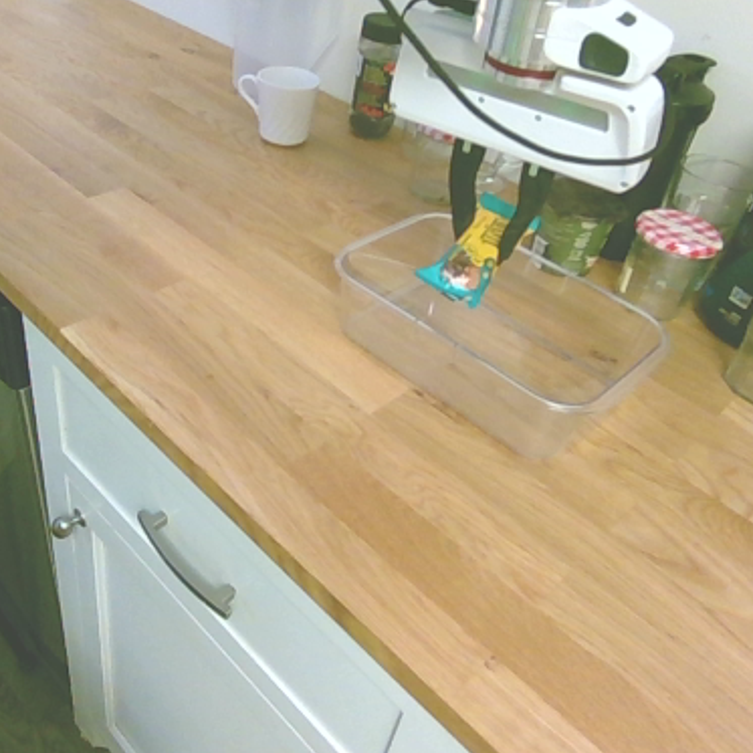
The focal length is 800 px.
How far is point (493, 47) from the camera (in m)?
0.533
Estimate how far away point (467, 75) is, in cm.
58.2
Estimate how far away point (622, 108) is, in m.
0.519
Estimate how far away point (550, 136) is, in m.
0.562
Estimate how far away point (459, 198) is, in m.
0.641
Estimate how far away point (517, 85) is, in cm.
56.2
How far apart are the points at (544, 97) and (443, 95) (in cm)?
7.7
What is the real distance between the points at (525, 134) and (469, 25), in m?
0.089
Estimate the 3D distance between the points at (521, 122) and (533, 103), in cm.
1.5
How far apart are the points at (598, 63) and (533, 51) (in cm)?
4.1
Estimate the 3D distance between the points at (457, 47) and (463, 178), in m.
0.102
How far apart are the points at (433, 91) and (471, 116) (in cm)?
3.6
